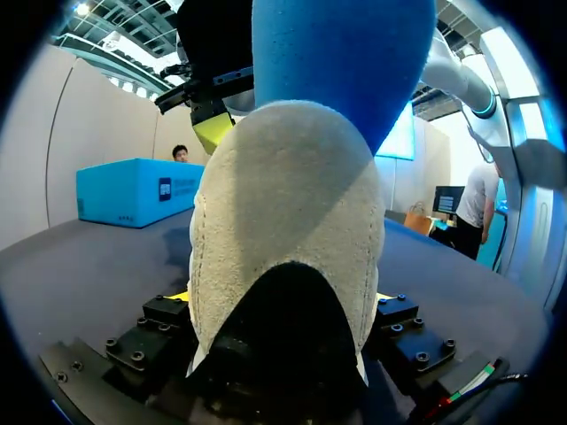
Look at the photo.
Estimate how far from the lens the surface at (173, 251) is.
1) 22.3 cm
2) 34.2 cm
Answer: 1
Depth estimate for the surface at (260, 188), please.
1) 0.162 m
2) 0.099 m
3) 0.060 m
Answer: 3
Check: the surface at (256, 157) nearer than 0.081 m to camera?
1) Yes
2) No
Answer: 1
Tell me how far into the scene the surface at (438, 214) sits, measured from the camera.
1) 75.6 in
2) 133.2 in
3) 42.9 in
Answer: 1
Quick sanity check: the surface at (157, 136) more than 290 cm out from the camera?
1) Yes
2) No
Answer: 2
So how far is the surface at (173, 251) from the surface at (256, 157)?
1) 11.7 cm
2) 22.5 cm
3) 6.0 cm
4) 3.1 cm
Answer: 2
